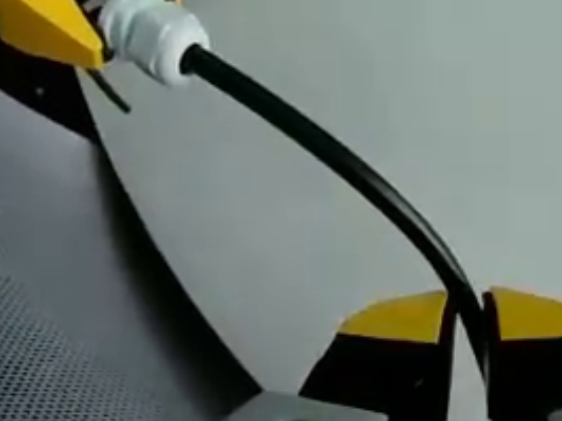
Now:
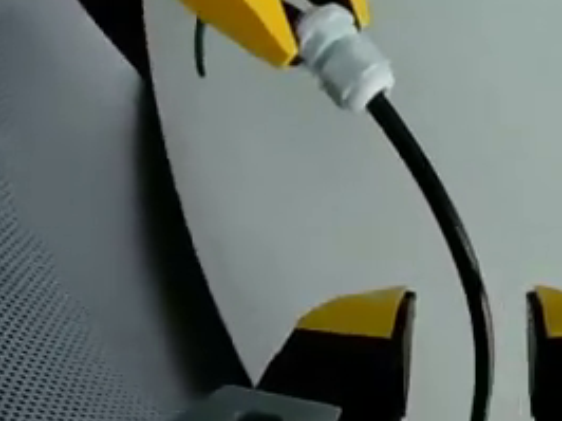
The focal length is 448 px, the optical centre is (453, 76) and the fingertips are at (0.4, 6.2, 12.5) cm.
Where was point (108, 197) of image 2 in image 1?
[93, 267]
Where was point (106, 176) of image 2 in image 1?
[86, 248]
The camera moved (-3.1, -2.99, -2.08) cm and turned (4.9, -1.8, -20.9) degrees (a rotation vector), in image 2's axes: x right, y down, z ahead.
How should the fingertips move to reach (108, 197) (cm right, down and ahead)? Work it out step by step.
Match in image 1: (93, 267)
Lens distortion: too large to triangulate
Depth ~ 21.4 cm
Right of the camera ~ -21.9 cm
Down from the camera ~ 7.7 cm
Offset = (right, down, depth) - fingertips = (-21.9, 7.7, 21.4) - (0.4, 6.2, 12.5) = (-22.3, 1.5, 8.9) cm
Between the fingers? no
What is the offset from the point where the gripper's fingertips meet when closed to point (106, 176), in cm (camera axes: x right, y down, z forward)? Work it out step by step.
Match in image 1: (86, 248)
Lens distortion: too large to triangulate
Depth ~ 22.2 cm
Right of the camera ~ -22.6 cm
Down from the camera ~ 6.5 cm
Offset = (right, down, depth) - fingertips = (-22.6, 6.5, 22.2) - (0.4, 6.2, 12.5) = (-23.0, 0.3, 9.7) cm
Between the fingers? no
